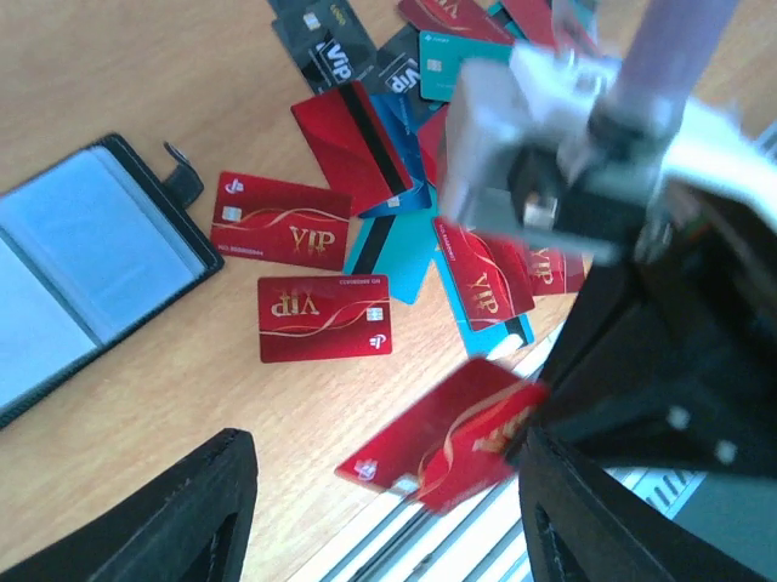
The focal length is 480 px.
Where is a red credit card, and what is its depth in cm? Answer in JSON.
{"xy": [313, 318], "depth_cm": 30.5}
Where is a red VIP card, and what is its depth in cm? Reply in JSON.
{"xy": [487, 266], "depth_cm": 34.1}
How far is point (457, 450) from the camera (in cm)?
16.8
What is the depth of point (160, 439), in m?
0.273
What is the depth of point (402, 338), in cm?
32.0
